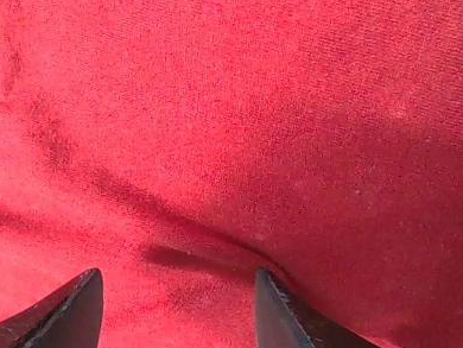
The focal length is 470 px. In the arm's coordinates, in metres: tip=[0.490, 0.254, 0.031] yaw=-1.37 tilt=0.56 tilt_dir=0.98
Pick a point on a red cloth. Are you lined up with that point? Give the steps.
Red cloth: at (177, 115)
Going straight down, the gripper lands at: (190, 262)
Gap right in the image ≈ -0.004 m
Gap up in the image ≈ 0.050 m
Image right, in the arm's axes = (cos(yaw), sin(yaw)) = (cos(-1.37), sin(-1.37)) = (0.199, -0.980)
Image up, in the arm's axes = (-sin(yaw), cos(yaw)) = (0.980, 0.199)
Move = gap right × image right + gap up × image up = -0.004 × (0.199, -0.980) + 0.050 × (0.980, 0.199) = (0.048, 0.014) m
Target = tip + move = (0.490, 0.254) + (0.048, 0.014) = (0.538, 0.268) m
Length of the move = √(0.048² + 0.014²) = 0.050 m
Lined up (within 0.02 m)? 0.050 ≥ 0.02, so no
